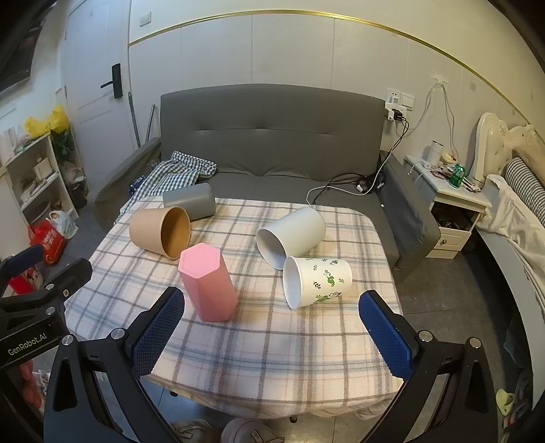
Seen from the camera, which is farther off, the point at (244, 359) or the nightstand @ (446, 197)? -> The nightstand @ (446, 197)
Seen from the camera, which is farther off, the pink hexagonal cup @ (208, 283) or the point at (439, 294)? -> The point at (439, 294)
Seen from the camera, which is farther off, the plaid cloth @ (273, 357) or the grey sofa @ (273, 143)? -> The grey sofa
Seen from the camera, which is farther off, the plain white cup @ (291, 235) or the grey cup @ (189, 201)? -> The grey cup
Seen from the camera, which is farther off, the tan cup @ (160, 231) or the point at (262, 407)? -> The tan cup @ (160, 231)
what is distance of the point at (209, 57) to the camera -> 78 centimeters
